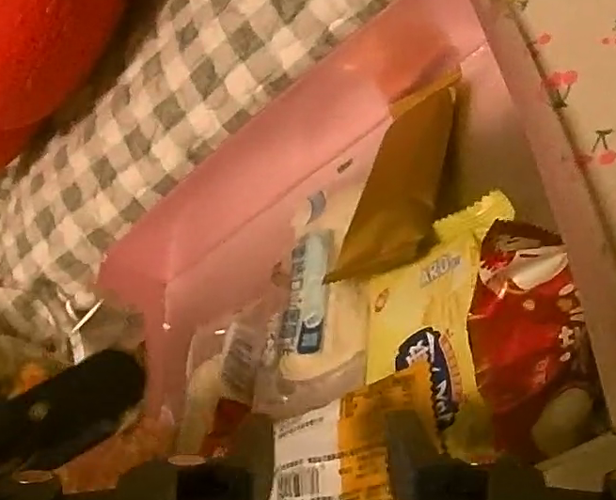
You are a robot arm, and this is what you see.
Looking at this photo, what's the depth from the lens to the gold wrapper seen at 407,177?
approx. 0.255 m
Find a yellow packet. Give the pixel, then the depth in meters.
431,308, 0.213 m
